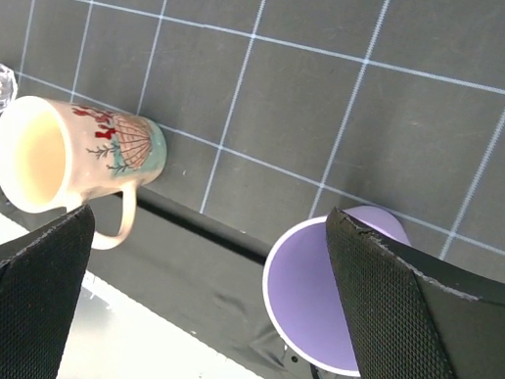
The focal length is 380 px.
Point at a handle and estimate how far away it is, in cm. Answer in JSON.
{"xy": [102, 242], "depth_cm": 31.0}
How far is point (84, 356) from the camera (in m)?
0.479
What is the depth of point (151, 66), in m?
0.408
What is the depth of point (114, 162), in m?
0.324
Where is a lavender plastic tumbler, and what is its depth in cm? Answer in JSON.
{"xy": [299, 291], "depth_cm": 24.4}
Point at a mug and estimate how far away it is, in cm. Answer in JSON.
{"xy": [36, 131], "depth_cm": 32.6}
